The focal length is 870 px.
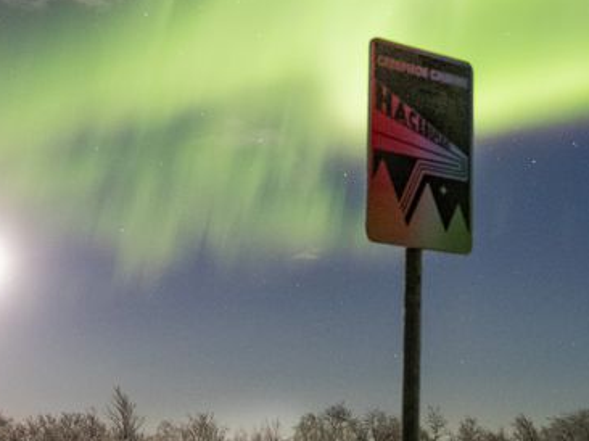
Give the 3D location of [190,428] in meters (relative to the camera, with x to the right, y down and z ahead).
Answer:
(-6.75, 13.89, 59.45)

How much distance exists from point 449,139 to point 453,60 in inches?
22.8

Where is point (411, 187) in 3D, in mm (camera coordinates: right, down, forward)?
(765, -216, 5604)

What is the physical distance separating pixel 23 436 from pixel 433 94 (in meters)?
68.5

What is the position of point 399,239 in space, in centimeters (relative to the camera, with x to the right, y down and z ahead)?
(68, 12, 549)

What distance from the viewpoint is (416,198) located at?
18.4 feet

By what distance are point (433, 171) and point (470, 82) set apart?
31.8 inches

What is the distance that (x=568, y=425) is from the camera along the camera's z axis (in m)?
64.8

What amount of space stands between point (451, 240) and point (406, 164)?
600 millimetres

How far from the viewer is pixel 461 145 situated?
19.6 feet

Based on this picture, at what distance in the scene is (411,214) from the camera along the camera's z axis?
219 inches

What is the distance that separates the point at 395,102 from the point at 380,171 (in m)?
0.51

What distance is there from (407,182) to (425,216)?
25 centimetres

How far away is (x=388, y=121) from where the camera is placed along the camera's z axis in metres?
5.59

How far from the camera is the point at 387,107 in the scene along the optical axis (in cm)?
560

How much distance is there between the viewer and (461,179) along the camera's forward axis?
5874 mm

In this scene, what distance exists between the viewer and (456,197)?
5.80 metres

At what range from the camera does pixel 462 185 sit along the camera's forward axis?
5861 millimetres
